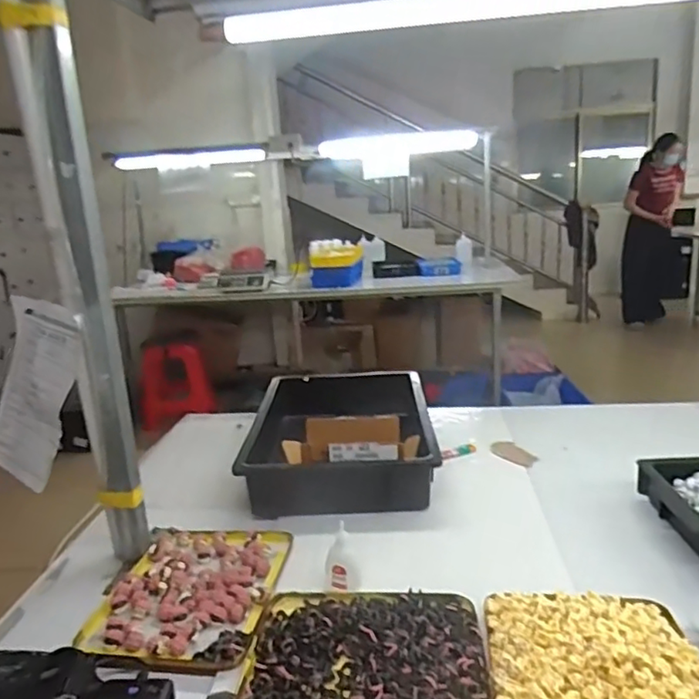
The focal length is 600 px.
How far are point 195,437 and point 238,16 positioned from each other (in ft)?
2.545

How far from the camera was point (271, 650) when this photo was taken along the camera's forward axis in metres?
0.627

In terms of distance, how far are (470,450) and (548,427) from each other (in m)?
0.183

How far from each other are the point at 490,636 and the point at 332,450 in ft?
1.180

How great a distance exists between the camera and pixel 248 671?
0.603m

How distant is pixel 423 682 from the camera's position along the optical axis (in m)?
0.571

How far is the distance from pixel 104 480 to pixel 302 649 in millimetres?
350

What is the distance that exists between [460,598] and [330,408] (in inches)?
25.41

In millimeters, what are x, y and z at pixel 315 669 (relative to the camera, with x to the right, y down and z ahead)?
(-35, 325, 605)

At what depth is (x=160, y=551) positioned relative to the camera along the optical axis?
2.712ft

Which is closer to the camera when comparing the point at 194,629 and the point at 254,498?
the point at 194,629

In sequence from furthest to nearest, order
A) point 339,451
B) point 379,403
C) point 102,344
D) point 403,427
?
1. point 379,403
2. point 403,427
3. point 339,451
4. point 102,344

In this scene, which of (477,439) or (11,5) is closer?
(11,5)

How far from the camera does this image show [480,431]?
1.157 metres

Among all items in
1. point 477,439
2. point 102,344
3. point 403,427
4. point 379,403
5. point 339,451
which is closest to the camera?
point 102,344

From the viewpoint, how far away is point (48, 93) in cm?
65.7

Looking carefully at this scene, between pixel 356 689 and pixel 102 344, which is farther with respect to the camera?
pixel 102 344

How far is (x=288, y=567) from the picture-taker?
0.790 meters

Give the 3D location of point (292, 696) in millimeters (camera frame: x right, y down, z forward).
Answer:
(-55, 334, 573)

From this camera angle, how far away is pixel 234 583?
742mm

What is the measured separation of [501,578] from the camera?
770 mm

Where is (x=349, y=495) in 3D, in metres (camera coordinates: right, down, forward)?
(-0.001, 0.222, 0.905)

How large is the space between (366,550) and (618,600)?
0.319m
